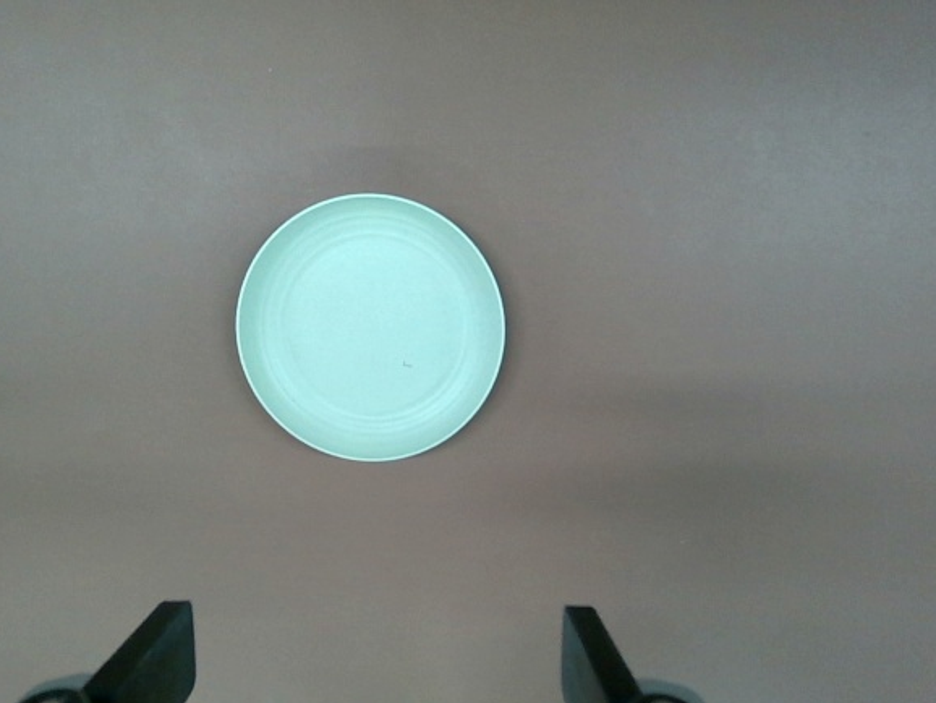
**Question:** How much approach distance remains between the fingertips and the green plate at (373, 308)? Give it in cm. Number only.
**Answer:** 39.2

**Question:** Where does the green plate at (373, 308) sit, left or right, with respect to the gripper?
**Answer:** left

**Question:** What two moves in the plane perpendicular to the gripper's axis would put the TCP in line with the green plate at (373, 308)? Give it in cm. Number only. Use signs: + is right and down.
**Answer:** -3.0, -8.6

